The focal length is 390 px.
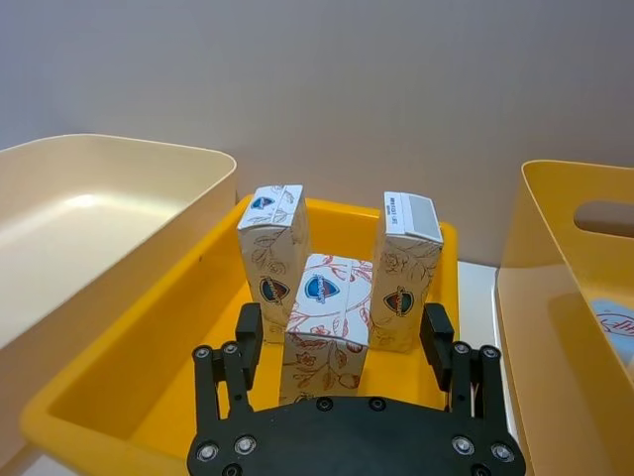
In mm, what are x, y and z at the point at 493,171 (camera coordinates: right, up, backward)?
(157, 60, -348)

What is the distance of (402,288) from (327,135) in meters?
0.188

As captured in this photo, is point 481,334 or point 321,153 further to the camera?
point 321,153

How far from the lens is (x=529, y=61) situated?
0.300 metres

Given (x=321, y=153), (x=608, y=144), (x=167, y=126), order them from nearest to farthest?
(x=608, y=144) → (x=321, y=153) → (x=167, y=126)

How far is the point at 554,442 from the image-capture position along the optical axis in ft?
0.615

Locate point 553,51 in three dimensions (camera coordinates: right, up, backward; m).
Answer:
(0.178, 0.142, -0.292)

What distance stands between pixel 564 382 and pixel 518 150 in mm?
217

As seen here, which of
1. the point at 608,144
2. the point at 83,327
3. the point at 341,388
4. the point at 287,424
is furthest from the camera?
the point at 608,144

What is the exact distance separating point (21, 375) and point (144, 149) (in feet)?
0.996

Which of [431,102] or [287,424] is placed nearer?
[287,424]

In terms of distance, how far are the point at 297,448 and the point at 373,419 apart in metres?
0.024

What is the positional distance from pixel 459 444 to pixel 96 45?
0.476 meters

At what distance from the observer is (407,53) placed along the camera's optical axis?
0.321 m

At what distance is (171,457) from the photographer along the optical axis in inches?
5.80

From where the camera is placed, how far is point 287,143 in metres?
0.394

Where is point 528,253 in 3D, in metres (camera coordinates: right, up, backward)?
(0.139, -0.010, -0.256)

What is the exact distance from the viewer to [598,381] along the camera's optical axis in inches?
5.87

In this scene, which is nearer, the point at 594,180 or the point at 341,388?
the point at 341,388

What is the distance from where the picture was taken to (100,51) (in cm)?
40.3

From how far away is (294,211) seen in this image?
0.246 m

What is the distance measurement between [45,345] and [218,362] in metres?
0.120

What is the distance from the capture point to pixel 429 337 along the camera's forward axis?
16.1cm
